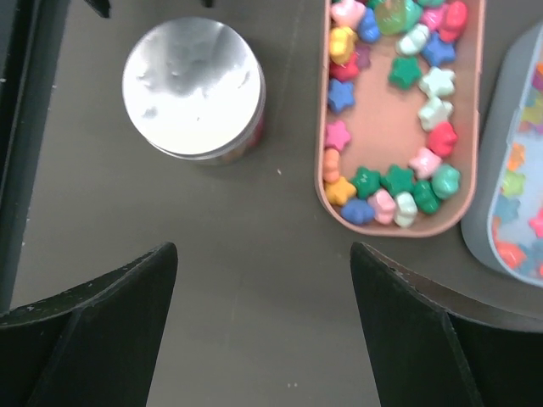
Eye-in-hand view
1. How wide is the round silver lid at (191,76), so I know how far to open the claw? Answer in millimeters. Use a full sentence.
The width across the round silver lid at (191,76) works out to 80 millimeters.
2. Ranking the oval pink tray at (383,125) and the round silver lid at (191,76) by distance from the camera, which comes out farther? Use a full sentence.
Comparing how far the oval pink tray at (383,125) and the round silver lid at (191,76) are from the camera, the farther is the oval pink tray.
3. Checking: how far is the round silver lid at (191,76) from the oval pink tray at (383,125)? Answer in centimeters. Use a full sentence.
The real-world distance between the round silver lid at (191,76) and the oval pink tray at (383,125) is approximately 14.4 centimeters.
